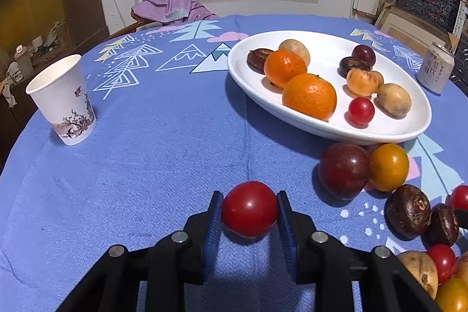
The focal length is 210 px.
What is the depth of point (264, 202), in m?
0.107
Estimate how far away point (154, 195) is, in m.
0.144
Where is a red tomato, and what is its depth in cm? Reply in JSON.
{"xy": [251, 205], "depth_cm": 10.4}
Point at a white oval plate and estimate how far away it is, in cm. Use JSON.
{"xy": [327, 50], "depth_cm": 30.1}
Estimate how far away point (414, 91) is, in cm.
21.3
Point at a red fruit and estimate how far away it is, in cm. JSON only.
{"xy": [344, 165], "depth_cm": 12.5}
